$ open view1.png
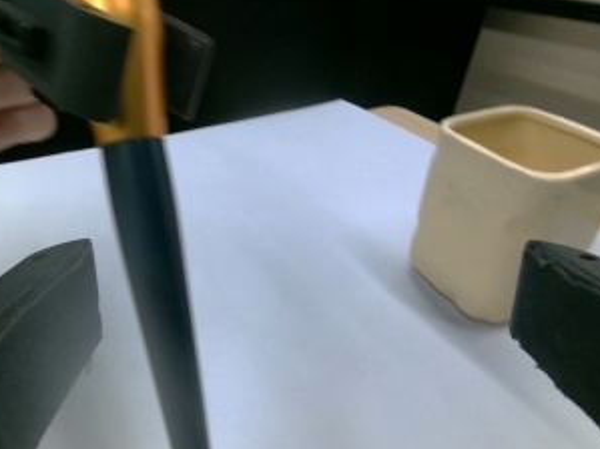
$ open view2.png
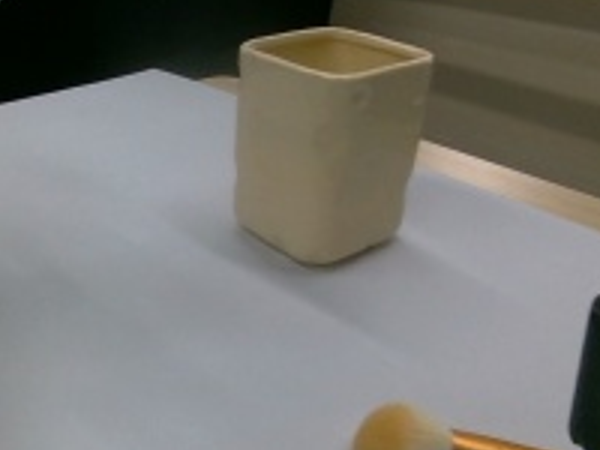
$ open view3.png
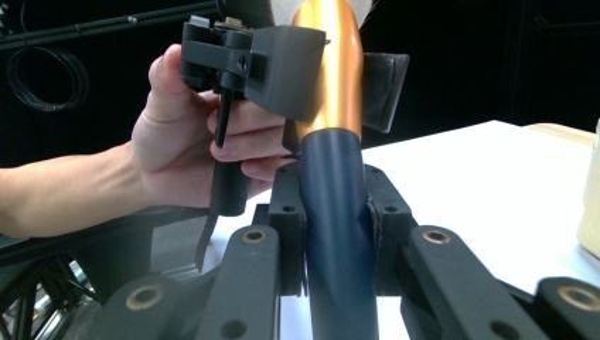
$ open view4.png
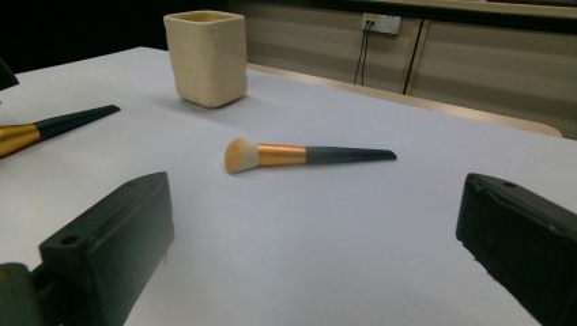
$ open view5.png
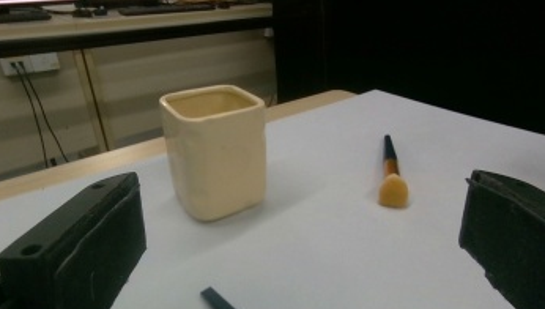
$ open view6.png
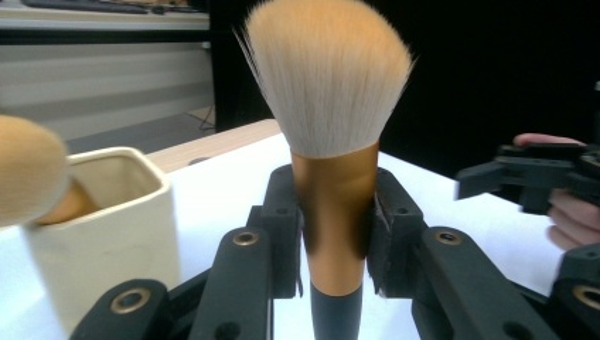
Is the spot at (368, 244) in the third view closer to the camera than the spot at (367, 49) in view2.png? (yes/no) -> Yes.
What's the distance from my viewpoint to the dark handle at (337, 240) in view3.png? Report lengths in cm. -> 7.1 cm.
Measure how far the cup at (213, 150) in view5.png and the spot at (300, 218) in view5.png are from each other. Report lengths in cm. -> 11.1 cm.
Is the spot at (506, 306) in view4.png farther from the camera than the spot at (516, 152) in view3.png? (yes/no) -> No.
